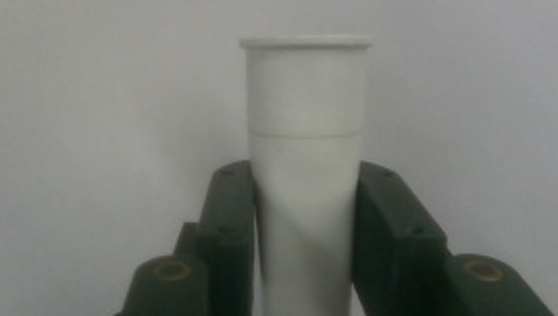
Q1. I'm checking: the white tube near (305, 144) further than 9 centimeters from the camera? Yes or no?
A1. no

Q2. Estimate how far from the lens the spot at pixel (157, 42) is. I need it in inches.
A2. ~6.4 inches

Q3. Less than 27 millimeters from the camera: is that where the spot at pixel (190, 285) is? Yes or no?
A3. no

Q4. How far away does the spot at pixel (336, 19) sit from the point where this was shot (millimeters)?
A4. ~171 millimeters

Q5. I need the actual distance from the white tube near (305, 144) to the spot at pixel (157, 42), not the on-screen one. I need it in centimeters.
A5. ~10.8 centimeters

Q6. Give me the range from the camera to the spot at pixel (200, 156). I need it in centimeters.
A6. ~15.6 centimeters

